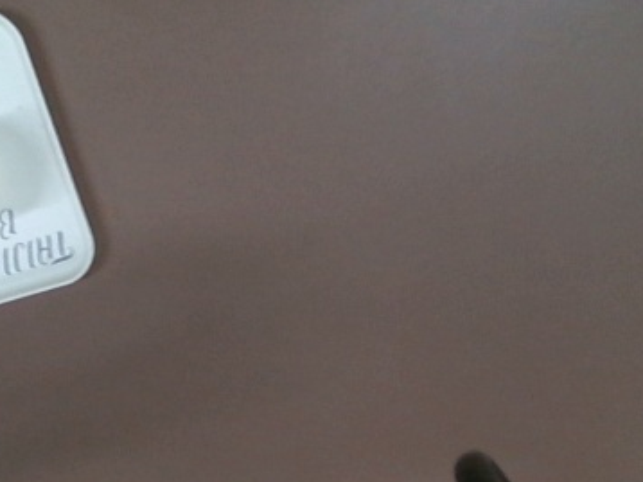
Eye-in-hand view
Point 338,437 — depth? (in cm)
Point 338,437 sits about 59.3 centimetres away.
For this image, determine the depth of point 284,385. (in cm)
Roughly 58.4 centimetres from the viewpoint.
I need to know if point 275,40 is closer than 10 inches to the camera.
No.
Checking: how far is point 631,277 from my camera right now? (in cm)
Maybe 57.6 centimetres.
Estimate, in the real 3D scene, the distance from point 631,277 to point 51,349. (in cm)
Approximately 48.1 centimetres.
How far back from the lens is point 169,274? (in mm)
It's about 566 millimetres away.
